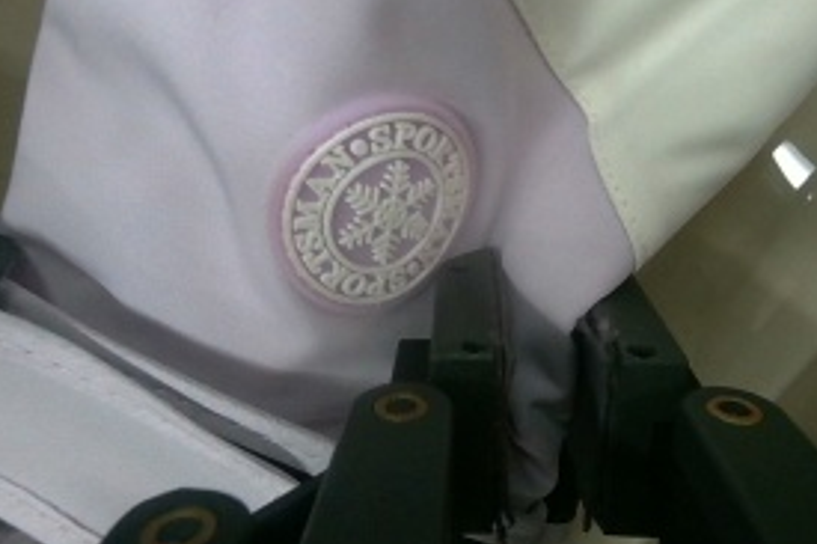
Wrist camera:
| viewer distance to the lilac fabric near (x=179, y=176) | 81 mm |
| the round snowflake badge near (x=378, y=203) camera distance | 84 mm |
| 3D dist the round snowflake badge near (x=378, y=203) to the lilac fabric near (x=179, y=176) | 25 mm |
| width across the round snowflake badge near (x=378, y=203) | 22 mm |
